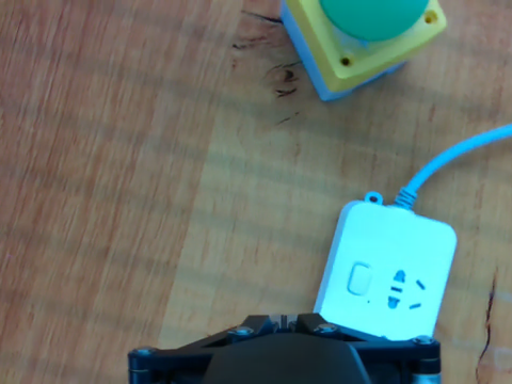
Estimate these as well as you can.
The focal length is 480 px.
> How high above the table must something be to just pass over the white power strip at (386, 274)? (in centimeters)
about 3.3 centimeters
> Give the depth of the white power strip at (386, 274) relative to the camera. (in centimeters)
about 30.2 centimeters
